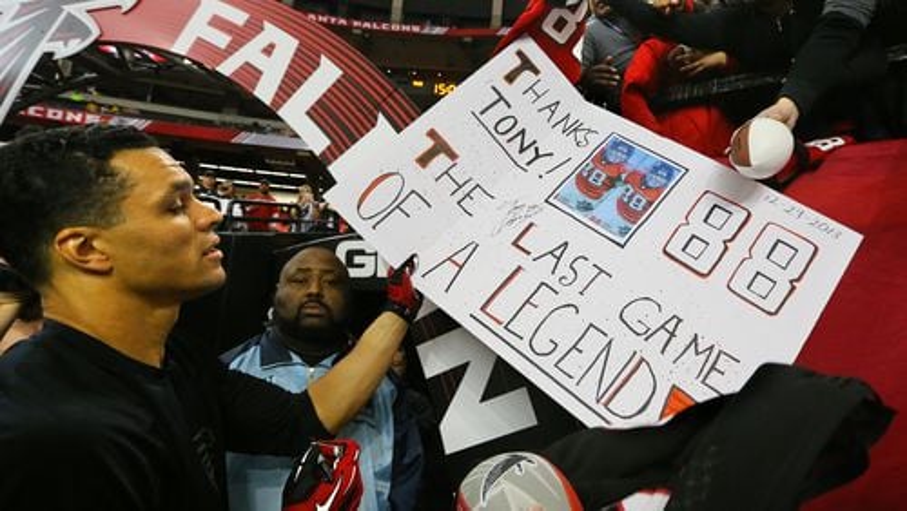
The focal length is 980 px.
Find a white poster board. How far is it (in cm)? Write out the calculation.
Position in the image: (594, 243)
Endpoints: (351, 153), (808, 334)
Span in pixels = √((808 − 351)² + (334 − 153)²) = 492 px
Actual span ≈ 68.0 cm
Depth = focal length × actual span / span in pixels = 980 × 68.0 / 492 = 135.4 cm
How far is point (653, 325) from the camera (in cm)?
128.2
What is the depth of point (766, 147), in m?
1.259
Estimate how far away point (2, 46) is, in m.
1.940
